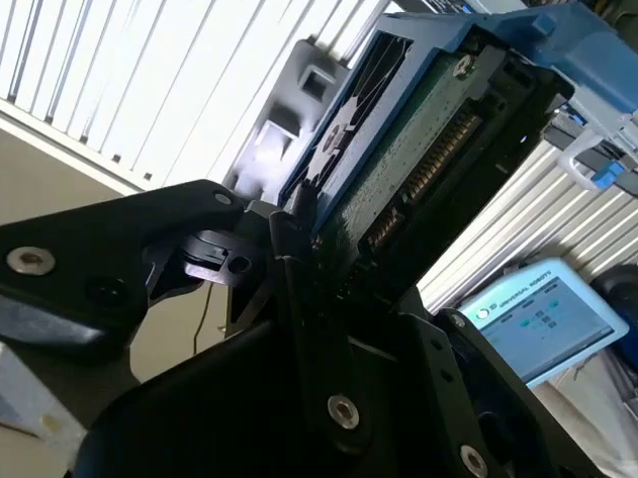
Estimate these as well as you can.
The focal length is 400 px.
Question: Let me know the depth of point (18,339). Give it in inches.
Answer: ~2.5 inches

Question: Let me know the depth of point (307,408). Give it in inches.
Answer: ~2.5 inches

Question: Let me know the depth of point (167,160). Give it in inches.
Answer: ~18.9 inches

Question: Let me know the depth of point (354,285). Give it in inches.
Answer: ~4.2 inches

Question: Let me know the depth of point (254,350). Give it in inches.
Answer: ~3.2 inches

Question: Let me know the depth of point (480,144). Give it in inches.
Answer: ~3.5 inches

